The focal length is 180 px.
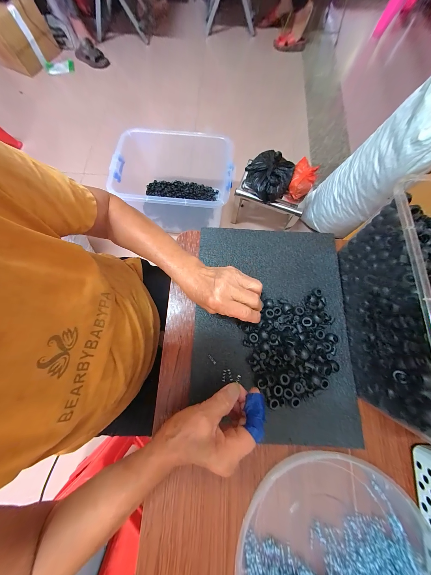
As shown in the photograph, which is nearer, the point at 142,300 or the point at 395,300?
the point at 395,300

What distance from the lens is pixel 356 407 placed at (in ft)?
0.88

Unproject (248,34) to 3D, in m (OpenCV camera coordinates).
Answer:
(0.277, -2.114, 1.515)

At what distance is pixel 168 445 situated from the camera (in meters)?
0.19

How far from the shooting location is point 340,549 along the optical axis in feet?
0.76

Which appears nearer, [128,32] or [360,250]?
[360,250]

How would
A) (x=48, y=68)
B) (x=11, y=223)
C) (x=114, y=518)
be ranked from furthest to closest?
(x=48, y=68)
(x=114, y=518)
(x=11, y=223)

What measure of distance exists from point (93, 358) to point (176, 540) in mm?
262

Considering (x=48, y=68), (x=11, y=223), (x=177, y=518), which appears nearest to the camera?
(x=11, y=223)

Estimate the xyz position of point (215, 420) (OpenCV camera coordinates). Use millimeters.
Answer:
(0, 141, 193)

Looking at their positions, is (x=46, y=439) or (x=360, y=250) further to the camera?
(x=360, y=250)

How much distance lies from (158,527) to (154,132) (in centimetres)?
109.0

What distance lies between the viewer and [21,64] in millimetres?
1182

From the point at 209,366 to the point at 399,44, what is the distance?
290.4 cm

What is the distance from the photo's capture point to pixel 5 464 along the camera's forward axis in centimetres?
16.9

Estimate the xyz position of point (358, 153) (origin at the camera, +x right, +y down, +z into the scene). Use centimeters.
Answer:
(49.1, -45.8, 62.2)

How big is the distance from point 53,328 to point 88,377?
0.09 metres

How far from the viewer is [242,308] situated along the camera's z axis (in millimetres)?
234

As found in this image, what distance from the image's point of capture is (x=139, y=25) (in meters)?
1.28

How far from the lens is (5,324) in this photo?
16.3cm

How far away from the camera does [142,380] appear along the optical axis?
0.35 metres

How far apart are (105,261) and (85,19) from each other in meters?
2.04

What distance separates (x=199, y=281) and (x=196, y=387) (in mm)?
163
